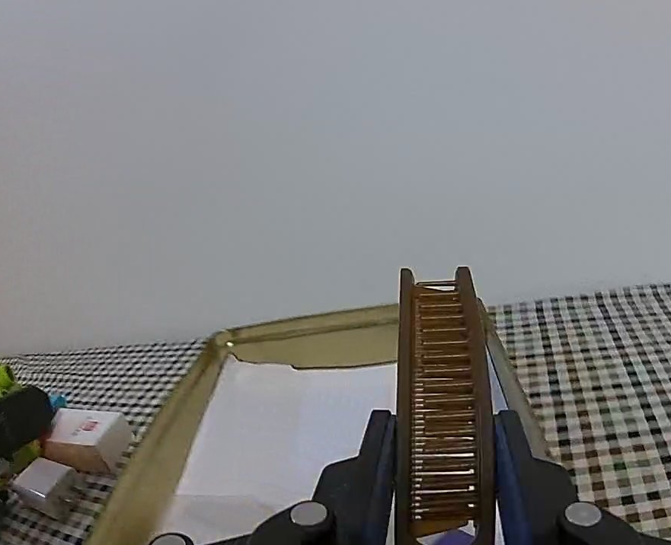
Q1. The point at (281, 406) — depth in mm? Roughly is fine. Number only.
A1. 323

Q2. 1000 millimetres: is the point at (197, 304) farther than that from the camera?
A2. No.

Q3. Has the point at (330, 266) got more than 200 millimetres of space between it and the camera?
A3. Yes.

Q4. If I'm looking through this camera, how far away is the point at (297, 153) in mm? Roughly is fine. Number only.
A4. 404

Q5. What is the Euclidean distance between the point at (294, 5) and the point at (297, 153) in mm? Roughly is fine. Number only.
A5. 131

Q6. How far is the point at (294, 5) from where the picture was taken in mm? Roughly is fine. Number only.
A6. 352

Q7. From this vantage point, how far off is the point at (241, 117) in mm? Roughly is fine. Number only.
A7. 402

